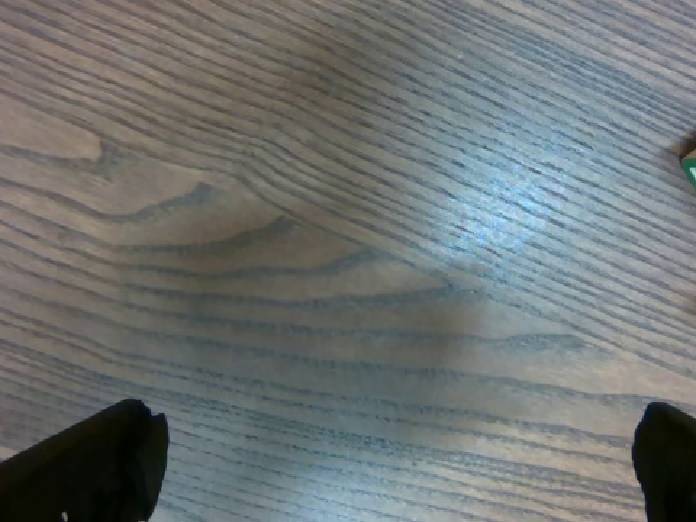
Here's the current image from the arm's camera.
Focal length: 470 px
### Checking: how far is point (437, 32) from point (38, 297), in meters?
My estimate is 0.170 meters.

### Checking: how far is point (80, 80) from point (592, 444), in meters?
My estimate is 0.228 meters.

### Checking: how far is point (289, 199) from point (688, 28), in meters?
My estimate is 0.149 meters.

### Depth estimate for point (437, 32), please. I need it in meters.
Close to 0.157 meters.

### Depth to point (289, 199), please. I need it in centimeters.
I'd say 16.8 centimeters.

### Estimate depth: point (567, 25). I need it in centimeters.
It's roughly 15.4 centimeters from the lens.

